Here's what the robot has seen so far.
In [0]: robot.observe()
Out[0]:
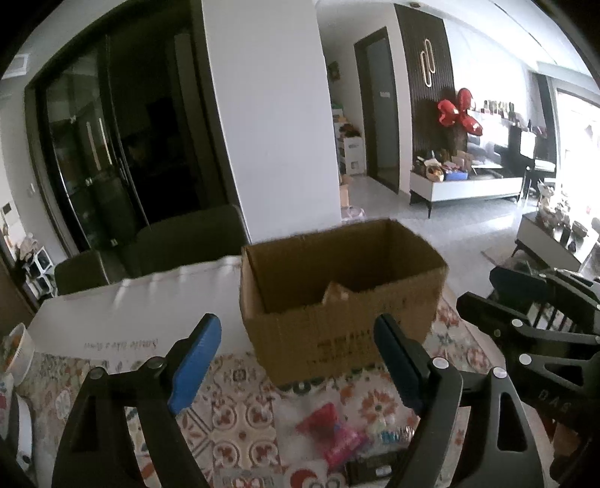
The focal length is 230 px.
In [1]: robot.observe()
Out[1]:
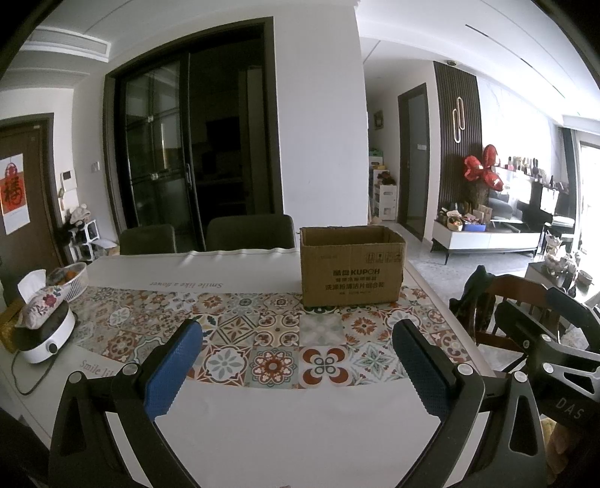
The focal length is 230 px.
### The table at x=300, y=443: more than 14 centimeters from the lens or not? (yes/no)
yes

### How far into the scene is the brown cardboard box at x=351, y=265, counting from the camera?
47.4 centimeters

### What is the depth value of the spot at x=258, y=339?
43.8 centimeters

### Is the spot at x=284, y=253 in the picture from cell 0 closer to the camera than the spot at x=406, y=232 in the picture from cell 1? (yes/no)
yes

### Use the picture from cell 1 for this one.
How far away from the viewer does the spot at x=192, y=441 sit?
22.6 centimeters

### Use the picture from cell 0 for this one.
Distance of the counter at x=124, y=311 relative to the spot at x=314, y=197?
115.0 centimeters

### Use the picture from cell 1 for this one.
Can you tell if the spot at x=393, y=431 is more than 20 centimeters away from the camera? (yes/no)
yes

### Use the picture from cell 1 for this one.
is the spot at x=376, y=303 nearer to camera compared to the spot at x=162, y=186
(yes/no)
yes

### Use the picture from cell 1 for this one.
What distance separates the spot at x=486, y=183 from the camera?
183.4 centimeters

